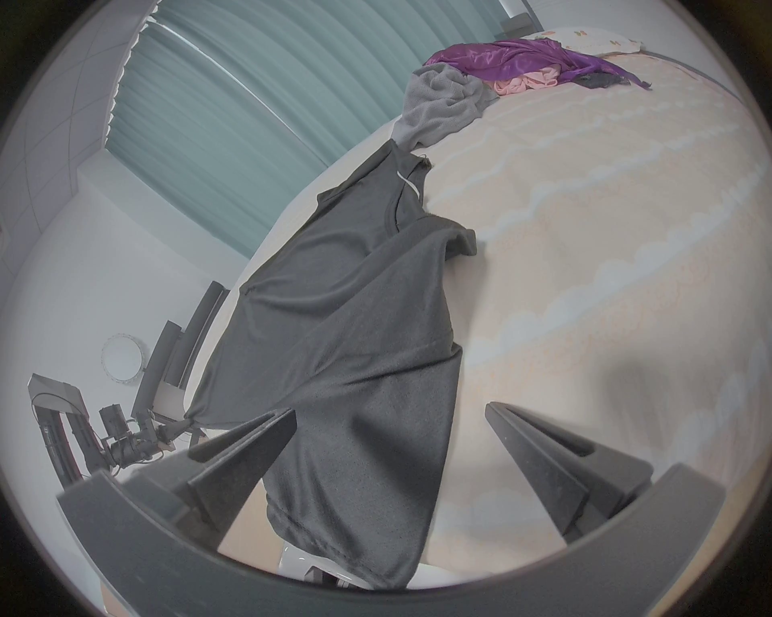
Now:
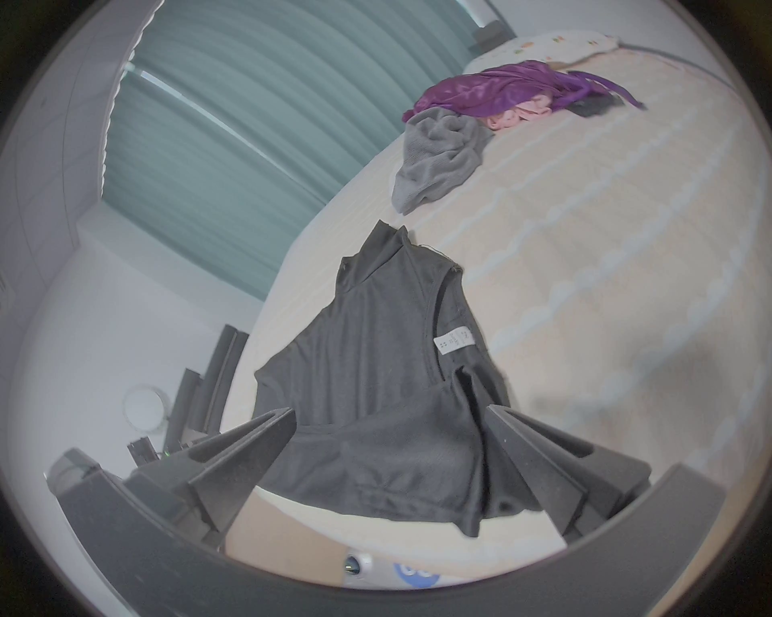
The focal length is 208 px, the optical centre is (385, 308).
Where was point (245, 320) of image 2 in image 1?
[230, 278]
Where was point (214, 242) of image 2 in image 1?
[211, 195]
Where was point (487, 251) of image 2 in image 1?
[469, 173]
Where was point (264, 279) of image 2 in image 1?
[255, 237]
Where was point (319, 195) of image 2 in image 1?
[322, 157]
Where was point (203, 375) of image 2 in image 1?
[184, 329]
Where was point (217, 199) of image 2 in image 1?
[220, 151]
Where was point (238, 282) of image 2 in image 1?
[230, 239]
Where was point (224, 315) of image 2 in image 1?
[212, 271]
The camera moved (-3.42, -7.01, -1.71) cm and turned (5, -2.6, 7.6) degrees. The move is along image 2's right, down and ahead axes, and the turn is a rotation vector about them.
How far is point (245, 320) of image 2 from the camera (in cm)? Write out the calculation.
Same point in image 1: (230, 278)
Lens distortion: too large to triangulate
Depth by eye ~ 227.2 cm
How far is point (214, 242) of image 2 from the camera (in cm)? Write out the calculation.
Same point in image 1: (211, 195)
Lens distortion: too large to triangulate
Depth by eye ~ 175.8 cm
